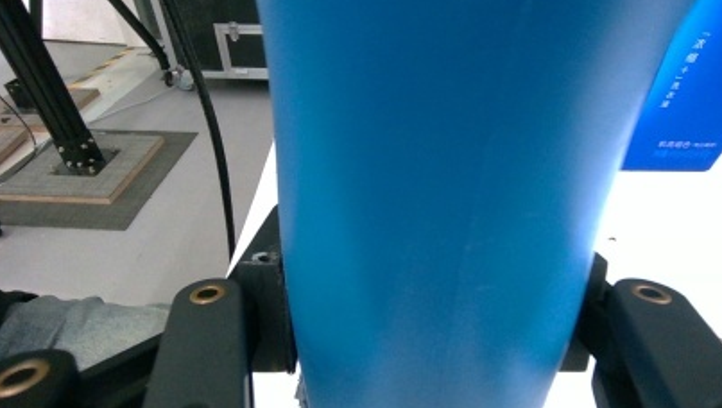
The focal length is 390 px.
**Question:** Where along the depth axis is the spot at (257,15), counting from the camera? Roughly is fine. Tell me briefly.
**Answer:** The camera is 1.7 meters from the spot at (257,15).

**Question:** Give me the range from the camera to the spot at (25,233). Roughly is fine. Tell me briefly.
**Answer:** That's 1.2 meters.

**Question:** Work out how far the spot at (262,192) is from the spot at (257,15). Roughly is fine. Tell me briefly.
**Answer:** 1.7 meters or so.

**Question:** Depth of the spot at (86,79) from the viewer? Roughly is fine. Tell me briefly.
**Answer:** Estimated at 2.2 meters.

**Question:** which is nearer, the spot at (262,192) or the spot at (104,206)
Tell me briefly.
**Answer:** The spot at (262,192).

